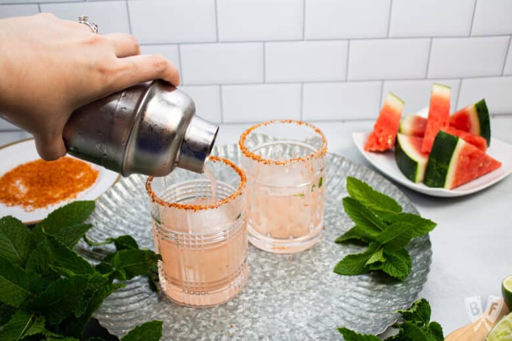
How much greater is the camera distance to the watermelon slice near x=455, y=162 than to the stainless steel shaker near x=142, y=132, in centimetres? Leave out the unit. Answer: 26.7
Of the two, the rocks glass near x=201, y=233 and point x=299, y=45, which one is farther back? Answer: point x=299, y=45
Guess how far the second cocktail glass near x=284, y=184 is from the lens. In centimetres, please. Leave out the unit. Answer: 78.4
